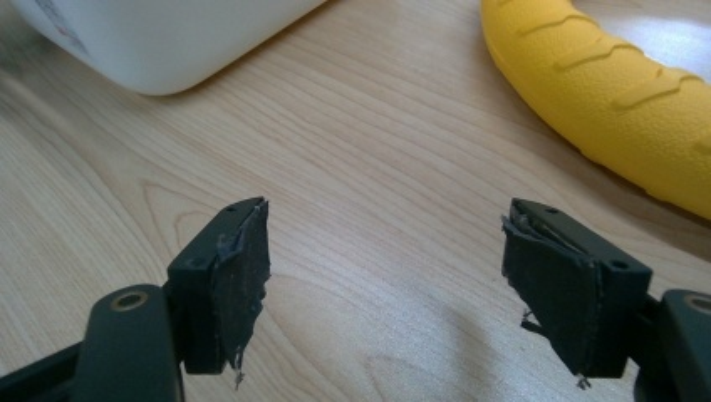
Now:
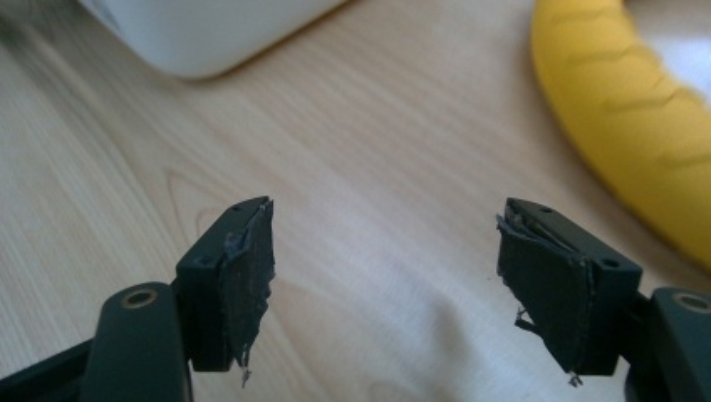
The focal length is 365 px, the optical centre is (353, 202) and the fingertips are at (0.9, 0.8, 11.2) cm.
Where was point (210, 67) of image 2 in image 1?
[182, 82]
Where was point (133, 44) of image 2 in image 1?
[101, 67]
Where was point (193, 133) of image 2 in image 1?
[167, 145]
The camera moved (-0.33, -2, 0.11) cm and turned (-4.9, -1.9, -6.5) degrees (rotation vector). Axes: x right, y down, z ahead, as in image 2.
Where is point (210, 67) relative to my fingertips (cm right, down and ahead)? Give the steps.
Match in image 1: (182, 82)
Lens distortion: small
Without the rotation = (182, 82) rotated by (4.9, 1.9, 6.5) degrees = (208, 30)
Disparity in y = 30 - 67 = -37 px
Pixels from centre = 30 - 202 = -172 px
Depth = (focal length · move down - pixels from centre · move ahead) / disparity = (365 · (-2) - (-172) · 0.11) / (-37) = (-730 - (-18.92)) / (-37) = -711.08 / (-37) = 19.2 cm
Right of the camera = (x - centre x) · depth / focal length = (210 - 353) · 19.2 / 365 = -7.5 cm
Down from the camera = (y - centre y) · depth / focal length = (67 - 202) · 19.2 / 365 = -7.1 cm
From the fingertips = (right, down, depth) - fingertips = (-7.5, -7.1, 19.2) - (0.9, 0.8, 11.2) = (-8.4, -7.9, 8.0) cm
If I closed now, would that point be between the fingertips? no
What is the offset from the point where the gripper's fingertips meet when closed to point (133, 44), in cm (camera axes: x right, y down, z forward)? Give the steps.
Match in image 1: (101, 67)
Lens distortion: small
Without the rotation = (101, 67) rotated by (4.9, 1.9, 6.5) degrees = (128, 6)
Disparity in y = 6 - 44 = -38 px
Pixels from centre = 6 - 202 = -196 px
Depth = (focal length · move down - pixels from centre · move ahead) / disparity = (365 · (-2) - (-196) · 0.11) / (-38) = (-730 - (-21.56)) / (-38) = -708.44 / (-38) = 18.6 cm
Right of the camera ≈ -11.4 cm
Down from the camera ≈ -8.1 cm
From the fingertips = (right, down, depth) - fingertips = (-11.4, -8.1, 18.6) - (0.9, 0.8, 11.2) = (-12.3, -8.9, 7.4) cm
If I closed now, would that point be between the fingertips? no
